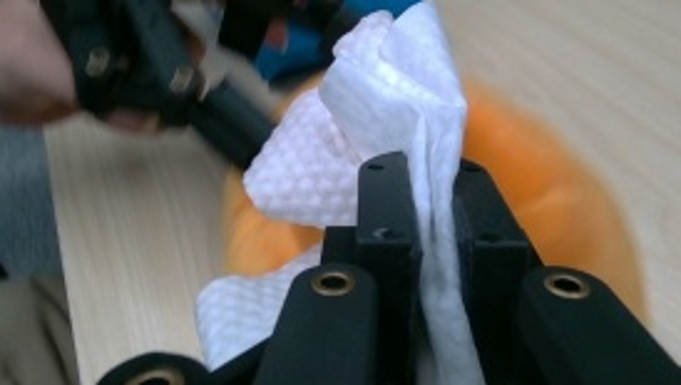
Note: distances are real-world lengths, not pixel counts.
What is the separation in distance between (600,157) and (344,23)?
15.0 cm

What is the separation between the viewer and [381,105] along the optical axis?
11.2 cm

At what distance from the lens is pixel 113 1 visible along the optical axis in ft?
0.56

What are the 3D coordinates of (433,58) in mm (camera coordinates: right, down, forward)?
(21, -30, 118)

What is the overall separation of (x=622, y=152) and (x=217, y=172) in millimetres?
209

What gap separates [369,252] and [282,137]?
7.5 centimetres

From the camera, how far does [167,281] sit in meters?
0.25

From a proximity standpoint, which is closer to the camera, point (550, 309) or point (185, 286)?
point (550, 309)

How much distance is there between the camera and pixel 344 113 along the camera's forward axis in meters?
0.13

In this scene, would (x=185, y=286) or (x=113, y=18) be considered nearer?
(x=113, y=18)

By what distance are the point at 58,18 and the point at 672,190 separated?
259 millimetres

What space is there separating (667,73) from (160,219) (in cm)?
29.1

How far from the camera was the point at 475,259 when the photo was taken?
0.07 metres

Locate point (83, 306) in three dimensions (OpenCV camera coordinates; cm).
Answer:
(-11.3, 5.0, 24.6)

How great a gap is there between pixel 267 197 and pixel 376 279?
0.07 meters

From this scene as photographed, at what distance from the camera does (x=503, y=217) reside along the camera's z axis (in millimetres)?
81

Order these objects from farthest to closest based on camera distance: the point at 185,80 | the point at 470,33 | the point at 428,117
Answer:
the point at 470,33
the point at 185,80
the point at 428,117

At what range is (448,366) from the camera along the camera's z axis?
79mm

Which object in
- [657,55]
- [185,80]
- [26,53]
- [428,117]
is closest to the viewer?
[428,117]

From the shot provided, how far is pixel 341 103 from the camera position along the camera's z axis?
0.13 metres

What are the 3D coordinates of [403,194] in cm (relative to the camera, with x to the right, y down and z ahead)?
(1.0, 0.0, 8.6)

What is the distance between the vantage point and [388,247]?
74mm

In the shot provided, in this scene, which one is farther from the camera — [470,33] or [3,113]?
[470,33]
